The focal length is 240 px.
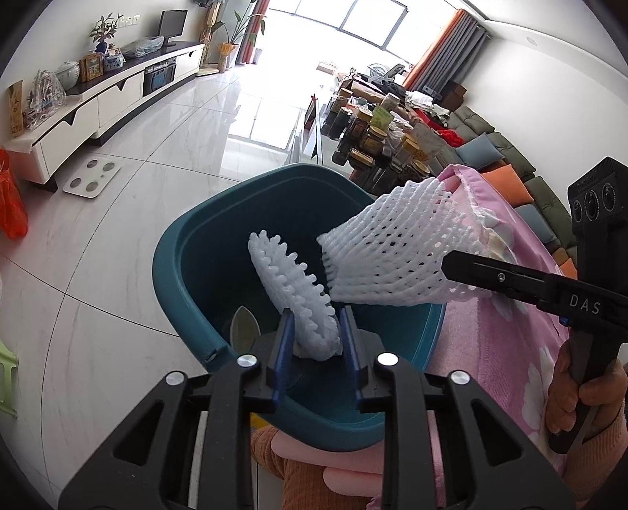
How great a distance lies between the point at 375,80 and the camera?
2.512m

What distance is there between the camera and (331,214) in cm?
25.0

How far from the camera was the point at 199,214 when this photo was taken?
0.150m

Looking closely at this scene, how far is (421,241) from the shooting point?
0.158 metres

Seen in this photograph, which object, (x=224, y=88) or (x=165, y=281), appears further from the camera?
(x=224, y=88)

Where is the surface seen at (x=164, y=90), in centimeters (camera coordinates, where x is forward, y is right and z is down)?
(135.0, -127.6, -134.3)

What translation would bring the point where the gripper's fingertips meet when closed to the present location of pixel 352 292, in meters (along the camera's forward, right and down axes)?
(0.038, 0.025, -0.006)

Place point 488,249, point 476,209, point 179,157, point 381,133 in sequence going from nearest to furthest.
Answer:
point 488,249, point 476,209, point 381,133, point 179,157

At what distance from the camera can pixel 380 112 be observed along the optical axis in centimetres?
98.4

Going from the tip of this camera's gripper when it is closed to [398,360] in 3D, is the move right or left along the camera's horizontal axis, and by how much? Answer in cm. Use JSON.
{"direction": "right", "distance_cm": 2.8}

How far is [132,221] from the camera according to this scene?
2.578 feet

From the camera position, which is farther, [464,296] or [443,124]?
[443,124]

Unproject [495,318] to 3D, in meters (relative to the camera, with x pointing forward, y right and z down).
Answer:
(0.133, 0.126, 0.047)

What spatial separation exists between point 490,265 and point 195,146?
1.521 metres

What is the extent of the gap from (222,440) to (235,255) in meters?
0.171

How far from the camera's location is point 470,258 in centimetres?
12.8

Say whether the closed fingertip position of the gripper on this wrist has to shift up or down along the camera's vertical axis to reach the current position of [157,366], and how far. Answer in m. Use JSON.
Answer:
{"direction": "down", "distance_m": 0.319}

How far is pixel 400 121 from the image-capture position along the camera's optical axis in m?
1.195

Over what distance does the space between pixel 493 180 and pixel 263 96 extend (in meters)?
2.281

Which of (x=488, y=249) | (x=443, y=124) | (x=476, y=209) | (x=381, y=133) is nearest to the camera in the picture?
(x=488, y=249)

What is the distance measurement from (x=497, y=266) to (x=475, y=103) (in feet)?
11.675

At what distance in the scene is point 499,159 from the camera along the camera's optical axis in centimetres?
159.6

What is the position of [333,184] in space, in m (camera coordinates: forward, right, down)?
(0.233, 0.016, -0.067)

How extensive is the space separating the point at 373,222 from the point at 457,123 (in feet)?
9.750

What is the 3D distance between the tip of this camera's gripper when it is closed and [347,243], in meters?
0.067

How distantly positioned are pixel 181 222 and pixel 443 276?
177mm

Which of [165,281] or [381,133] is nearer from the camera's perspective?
[165,281]
